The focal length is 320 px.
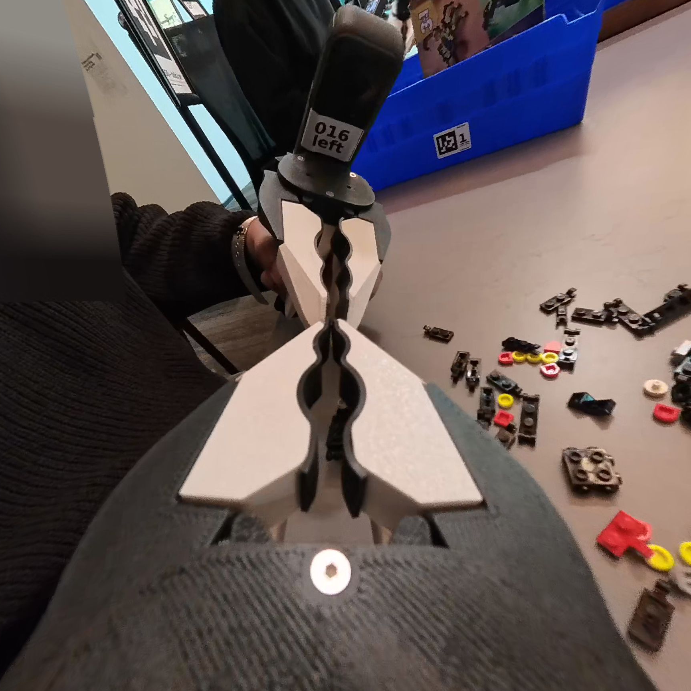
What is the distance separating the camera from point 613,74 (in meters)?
0.417

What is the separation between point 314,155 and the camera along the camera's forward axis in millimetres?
241

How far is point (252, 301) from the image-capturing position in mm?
2004

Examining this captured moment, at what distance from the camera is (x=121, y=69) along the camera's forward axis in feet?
9.704

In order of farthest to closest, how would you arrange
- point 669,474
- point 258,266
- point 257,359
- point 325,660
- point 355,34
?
1. point 257,359
2. point 258,266
3. point 355,34
4. point 669,474
5. point 325,660

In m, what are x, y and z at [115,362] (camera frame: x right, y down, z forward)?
(-0.182, 0.014, 0.246)

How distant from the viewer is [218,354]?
97.7cm

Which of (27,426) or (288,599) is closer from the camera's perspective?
(288,599)

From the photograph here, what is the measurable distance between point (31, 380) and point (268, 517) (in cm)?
21.9

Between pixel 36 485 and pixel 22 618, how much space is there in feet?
0.202

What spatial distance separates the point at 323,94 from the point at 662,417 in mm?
250

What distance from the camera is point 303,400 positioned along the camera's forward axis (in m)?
0.093

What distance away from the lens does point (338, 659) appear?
0.041 metres

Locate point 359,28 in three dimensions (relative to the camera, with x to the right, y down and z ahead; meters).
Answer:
(0.007, -0.167, 0.173)

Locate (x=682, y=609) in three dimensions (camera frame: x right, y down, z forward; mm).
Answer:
(116, 91, 115)

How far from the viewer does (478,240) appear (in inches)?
11.93

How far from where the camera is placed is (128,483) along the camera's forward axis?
65 millimetres

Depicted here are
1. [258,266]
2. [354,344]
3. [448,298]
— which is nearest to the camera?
[354,344]

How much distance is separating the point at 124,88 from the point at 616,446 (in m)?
4.417

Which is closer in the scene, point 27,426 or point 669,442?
point 669,442

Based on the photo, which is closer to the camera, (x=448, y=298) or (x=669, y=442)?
(x=669, y=442)

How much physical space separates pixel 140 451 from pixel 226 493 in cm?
19.7
